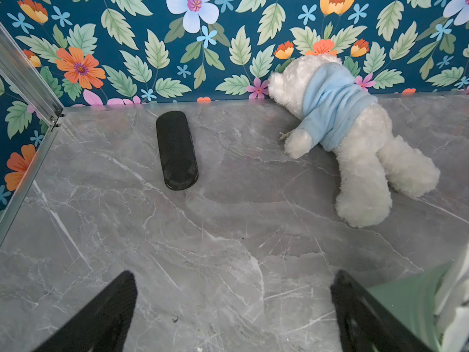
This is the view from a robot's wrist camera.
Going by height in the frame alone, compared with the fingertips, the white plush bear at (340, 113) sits higher.
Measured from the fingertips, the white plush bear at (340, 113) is 316 mm away.
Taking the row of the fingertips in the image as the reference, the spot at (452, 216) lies above it.
